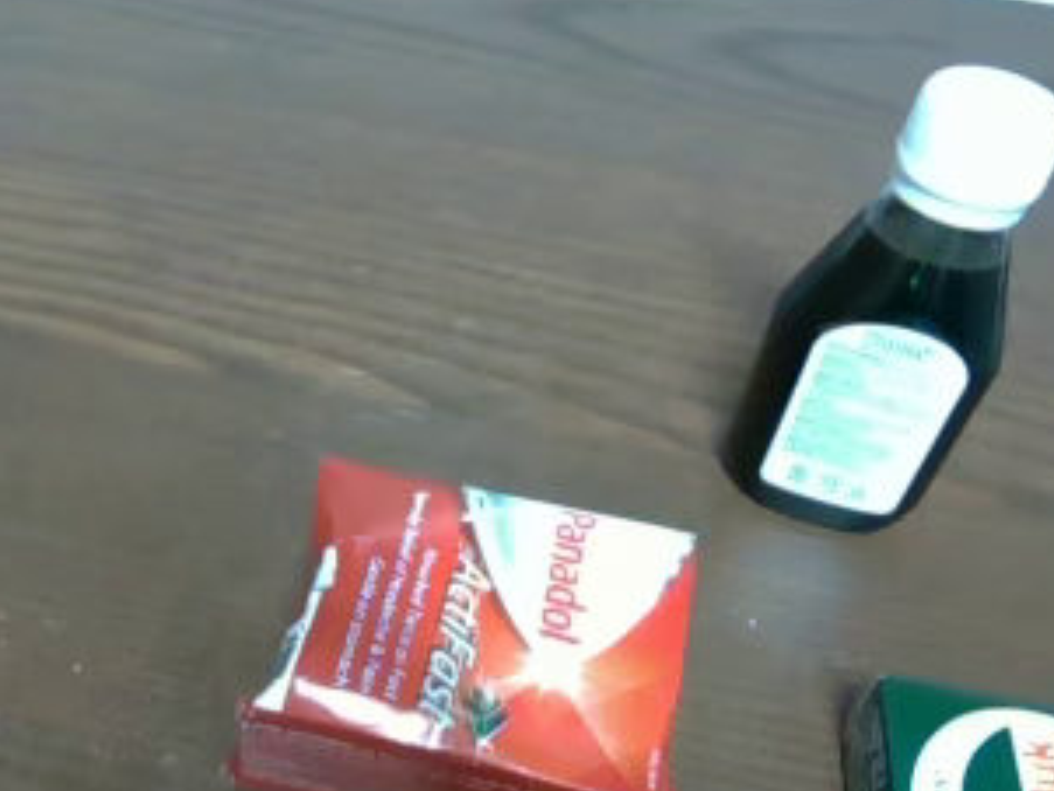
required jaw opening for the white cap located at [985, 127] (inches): 1.2
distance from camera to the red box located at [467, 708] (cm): 21.7
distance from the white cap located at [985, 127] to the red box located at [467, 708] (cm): 15.5
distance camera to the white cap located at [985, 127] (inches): 8.9
